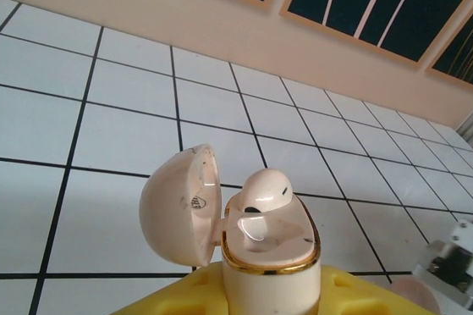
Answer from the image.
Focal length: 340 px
Starting your eye at the earbud at pixel (266,191) in the image and moving it to the lid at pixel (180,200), does your gaze move right or left?

left

When the wrist drifts left in the image from above the lid, is it going toward or away from the earbud at pixel (266,191)?

away from

